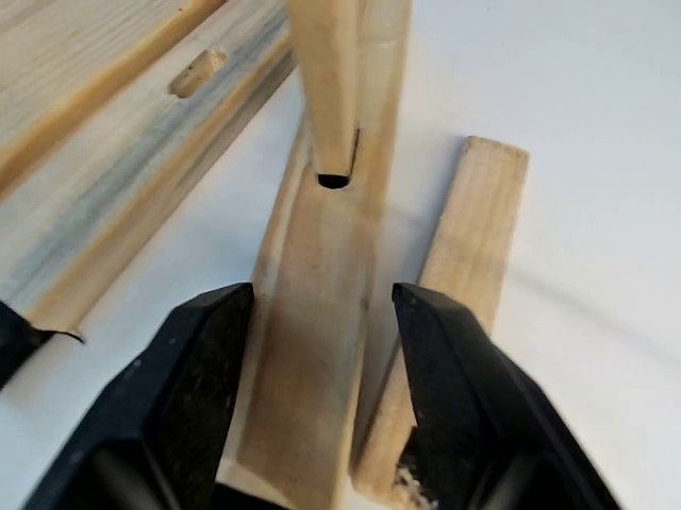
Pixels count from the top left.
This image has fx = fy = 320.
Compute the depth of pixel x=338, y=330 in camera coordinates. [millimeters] About 96 millimeters
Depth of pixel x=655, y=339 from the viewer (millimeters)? About 110 millimeters
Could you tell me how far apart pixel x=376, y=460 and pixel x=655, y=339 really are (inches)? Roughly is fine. About 4 inches
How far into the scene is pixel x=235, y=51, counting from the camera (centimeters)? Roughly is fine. About 14 centimeters
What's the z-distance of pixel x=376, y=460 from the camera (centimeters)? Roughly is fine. About 9 centimeters
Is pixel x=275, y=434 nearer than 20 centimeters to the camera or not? Yes
